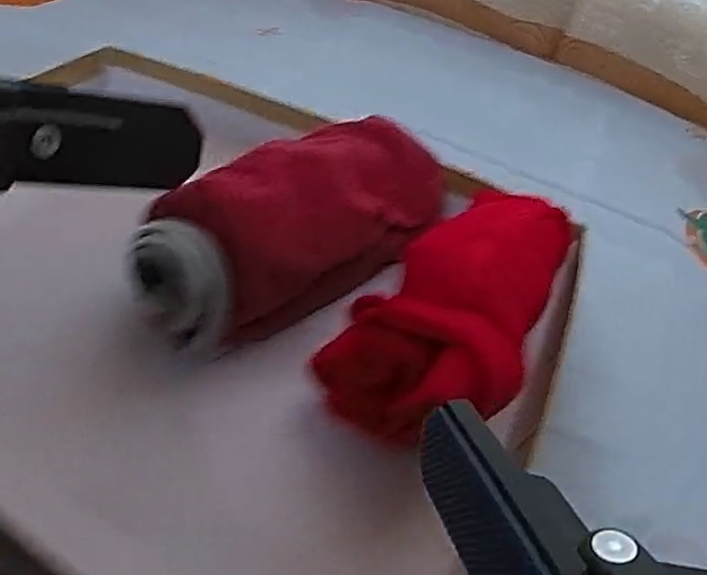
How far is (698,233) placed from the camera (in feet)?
1.20

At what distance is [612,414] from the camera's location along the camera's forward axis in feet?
0.82

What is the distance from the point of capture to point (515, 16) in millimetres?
526

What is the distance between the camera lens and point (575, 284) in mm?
284

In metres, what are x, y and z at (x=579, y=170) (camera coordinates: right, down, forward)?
(0.143, -0.068, 0.390)

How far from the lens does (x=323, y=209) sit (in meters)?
0.24

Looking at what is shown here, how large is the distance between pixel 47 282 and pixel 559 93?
39.6cm

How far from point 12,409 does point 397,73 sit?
0.34 metres

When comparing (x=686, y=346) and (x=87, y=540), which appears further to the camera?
(x=686, y=346)

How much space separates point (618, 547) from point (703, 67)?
1.701 feet

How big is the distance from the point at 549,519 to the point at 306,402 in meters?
0.15

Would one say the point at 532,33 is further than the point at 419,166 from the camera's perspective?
Yes

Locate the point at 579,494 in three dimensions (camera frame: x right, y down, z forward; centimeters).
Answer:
(8.3, 7.3, 21.8)

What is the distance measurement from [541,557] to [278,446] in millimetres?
142

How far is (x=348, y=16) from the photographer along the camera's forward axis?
1.684 ft

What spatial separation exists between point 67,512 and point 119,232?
0.13 metres

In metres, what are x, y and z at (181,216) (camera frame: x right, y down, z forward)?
(-0.060, -0.024, 0.224)

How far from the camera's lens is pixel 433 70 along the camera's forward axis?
0.46 m

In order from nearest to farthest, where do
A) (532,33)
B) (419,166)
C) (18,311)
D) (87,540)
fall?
1. (87,540)
2. (18,311)
3. (419,166)
4. (532,33)

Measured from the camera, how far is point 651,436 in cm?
24.3

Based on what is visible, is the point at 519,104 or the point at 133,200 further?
the point at 519,104

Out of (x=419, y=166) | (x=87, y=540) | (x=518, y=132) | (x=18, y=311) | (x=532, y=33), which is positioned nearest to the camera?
(x=87, y=540)

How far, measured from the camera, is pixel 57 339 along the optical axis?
219 millimetres
